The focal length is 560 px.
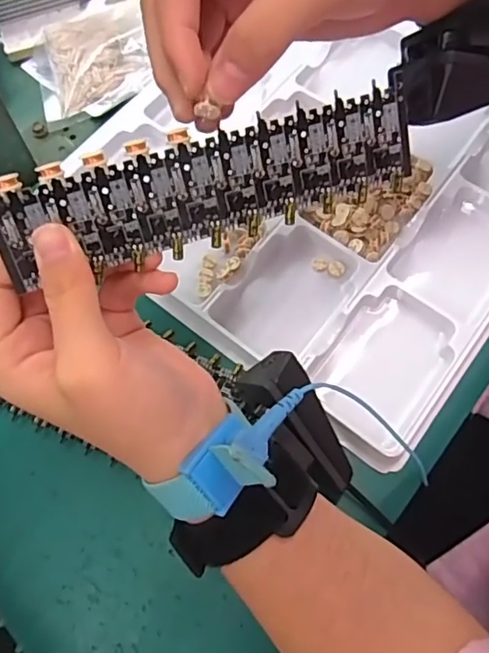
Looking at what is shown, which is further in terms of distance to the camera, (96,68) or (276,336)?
(96,68)

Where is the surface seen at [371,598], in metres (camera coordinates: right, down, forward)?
(0.053, 0.113, 0.242)

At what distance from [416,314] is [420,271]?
29 mm

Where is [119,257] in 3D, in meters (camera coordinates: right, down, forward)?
(-0.048, -0.027, 0.213)

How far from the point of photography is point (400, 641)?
24.4 cm

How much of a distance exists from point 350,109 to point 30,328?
0.486 feet

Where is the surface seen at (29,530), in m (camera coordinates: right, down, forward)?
(-0.114, 0.107, 0.300)

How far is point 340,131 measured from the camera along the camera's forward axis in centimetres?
21.6

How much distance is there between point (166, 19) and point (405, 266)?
0.22 meters

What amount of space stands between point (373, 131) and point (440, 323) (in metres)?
0.16

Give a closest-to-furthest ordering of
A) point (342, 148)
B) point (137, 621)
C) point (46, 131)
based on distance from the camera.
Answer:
1. point (342, 148)
2. point (137, 621)
3. point (46, 131)

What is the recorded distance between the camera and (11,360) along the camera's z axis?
7.97 inches

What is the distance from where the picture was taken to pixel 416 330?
342 millimetres

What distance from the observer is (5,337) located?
0.20m

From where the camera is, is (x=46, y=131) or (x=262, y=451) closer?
(x=262, y=451)

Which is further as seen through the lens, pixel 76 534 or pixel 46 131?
pixel 46 131

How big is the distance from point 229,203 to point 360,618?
0.577 ft

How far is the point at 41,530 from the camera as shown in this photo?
0.30 m

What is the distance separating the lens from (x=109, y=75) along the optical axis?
1.328 feet

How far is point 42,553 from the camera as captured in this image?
29.7cm

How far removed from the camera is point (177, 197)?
0.21 m

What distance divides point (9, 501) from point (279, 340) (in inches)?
6.82

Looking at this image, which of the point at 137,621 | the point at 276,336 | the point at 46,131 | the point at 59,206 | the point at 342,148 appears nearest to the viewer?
the point at 59,206
